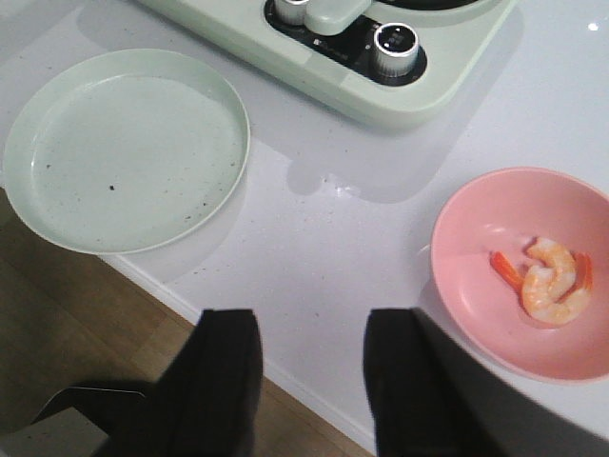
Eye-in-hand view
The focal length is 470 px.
Of pixel x=605, y=275 and pixel x=255, y=401, the more distant from the viewpoint is pixel x=605, y=275.
The distance from the camera to pixel x=423, y=398 comes out to 8.3 centimeters.
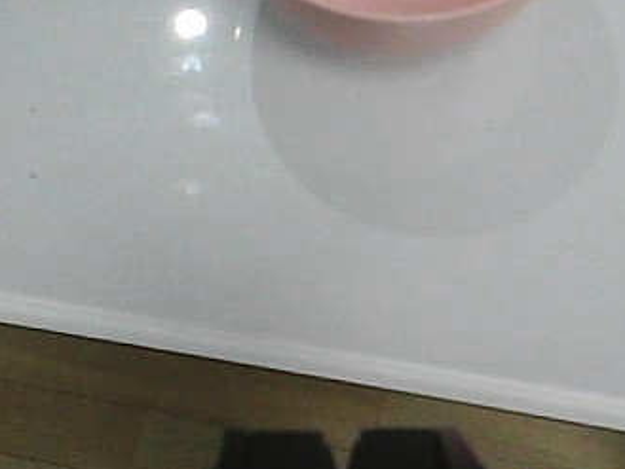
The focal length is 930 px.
Of pixel x=420, y=359 and pixel x=31, y=371, the more distant from the viewpoint is pixel x=31, y=371.
The distance from the camera to pixel x=21, y=424 comes out to 106.8 centimeters.
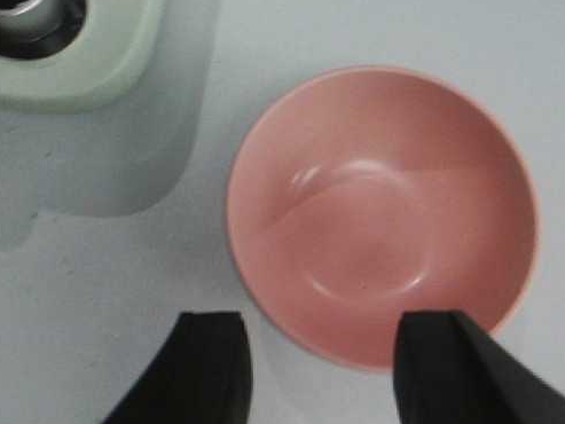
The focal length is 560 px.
Of pixel x=530, y=134 and pixel x=487, y=319, the more distant from the viewpoint is pixel x=530, y=134.
The distance from the camera to pixel x=502, y=150 comes out to 24.4 centimeters.
